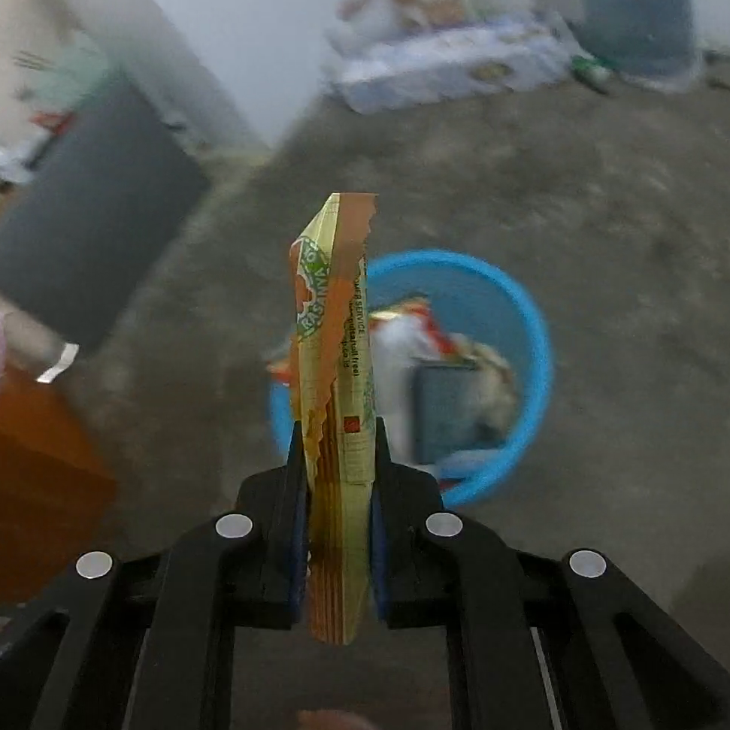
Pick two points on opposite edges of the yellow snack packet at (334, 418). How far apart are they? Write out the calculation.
Physical span ≈ 1.9 cm
Opposite edges: (295, 418), (374, 418)
Apparent span = 374 - 295 = 79 px
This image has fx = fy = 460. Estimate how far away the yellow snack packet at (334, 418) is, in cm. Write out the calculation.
Distance = focal length × physical span / apparent span = 460 × 1.9 / 79 = 11.1 cm
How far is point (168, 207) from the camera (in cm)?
104.2
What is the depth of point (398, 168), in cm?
86.2
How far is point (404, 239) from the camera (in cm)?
76.4
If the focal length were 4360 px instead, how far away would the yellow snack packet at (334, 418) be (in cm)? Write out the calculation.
Distance = focal length × physical span / apparent span = 4360 × 1.9 / 79 = 104.9 cm
